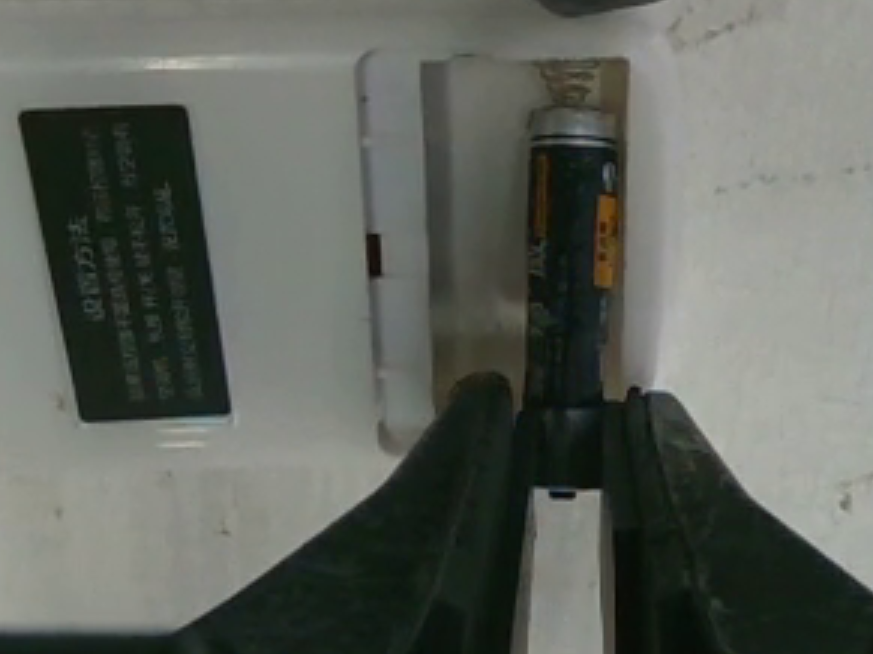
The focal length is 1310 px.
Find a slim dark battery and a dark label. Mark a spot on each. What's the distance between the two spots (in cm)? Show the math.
Slim dark battery: pixel (568, 127), depth: about 14.0 cm
Dark label: pixel (109, 157), depth: about 13.4 cm
Difference in the image plane: about 4.7 cm
Depth difference = 14.0 - 13.4 = 0.6 cm
Total distance = sqrt(difference in the image plane^2 + depth difference^2) = sqrt(4.7^2 + 0.6^2) = 4.7 cm
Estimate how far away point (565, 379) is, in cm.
14.0
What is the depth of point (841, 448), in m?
0.178
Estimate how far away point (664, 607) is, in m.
0.086
